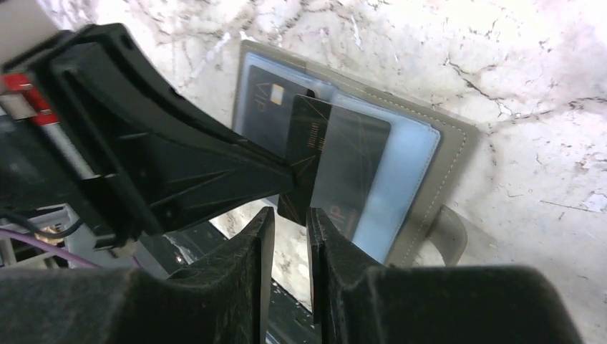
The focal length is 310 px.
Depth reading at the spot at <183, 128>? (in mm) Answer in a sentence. It's 152 millimeters away.
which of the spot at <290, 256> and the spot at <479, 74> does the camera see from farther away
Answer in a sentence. The spot at <290, 256>, it's more distant.
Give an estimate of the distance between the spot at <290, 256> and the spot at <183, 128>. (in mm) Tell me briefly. 133 millimeters or so.
